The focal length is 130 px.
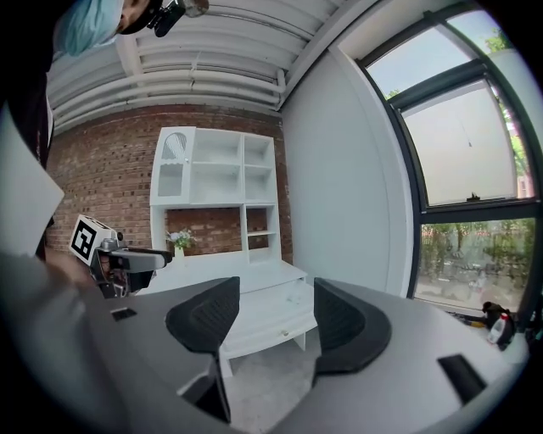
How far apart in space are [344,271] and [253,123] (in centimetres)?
192.6

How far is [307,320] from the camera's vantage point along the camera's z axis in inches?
20.49

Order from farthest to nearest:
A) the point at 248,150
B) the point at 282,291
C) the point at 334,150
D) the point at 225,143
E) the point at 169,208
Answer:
the point at 248,150
the point at 225,143
the point at 169,208
the point at 334,150
the point at 282,291

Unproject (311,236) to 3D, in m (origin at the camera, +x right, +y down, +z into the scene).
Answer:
(0.383, 0.195, 1.225)

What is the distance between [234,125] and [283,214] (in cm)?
127.2

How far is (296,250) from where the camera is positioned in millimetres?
1478

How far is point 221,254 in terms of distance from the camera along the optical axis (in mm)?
1145

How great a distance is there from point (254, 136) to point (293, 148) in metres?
0.541

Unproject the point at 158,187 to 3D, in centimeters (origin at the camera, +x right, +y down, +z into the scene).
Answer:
(-85.0, -21.2, 75.1)

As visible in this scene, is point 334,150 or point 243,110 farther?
point 243,110

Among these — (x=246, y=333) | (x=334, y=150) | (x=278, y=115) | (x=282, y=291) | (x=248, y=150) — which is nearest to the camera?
(x=246, y=333)

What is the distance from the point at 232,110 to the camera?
1350 mm

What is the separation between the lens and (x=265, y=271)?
0.888m

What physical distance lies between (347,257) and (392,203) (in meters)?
0.488

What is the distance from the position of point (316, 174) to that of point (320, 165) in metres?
0.089

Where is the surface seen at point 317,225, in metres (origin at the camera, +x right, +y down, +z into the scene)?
(0.414, 0.081, 1.147)

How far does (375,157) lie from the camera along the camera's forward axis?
2.042 feet

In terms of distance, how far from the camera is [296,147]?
1.377 meters

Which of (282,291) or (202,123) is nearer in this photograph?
(282,291)

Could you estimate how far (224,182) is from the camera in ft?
3.969

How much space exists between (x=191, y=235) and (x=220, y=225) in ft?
0.985

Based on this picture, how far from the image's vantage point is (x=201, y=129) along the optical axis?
90.6 cm

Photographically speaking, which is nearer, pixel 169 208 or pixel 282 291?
pixel 282 291
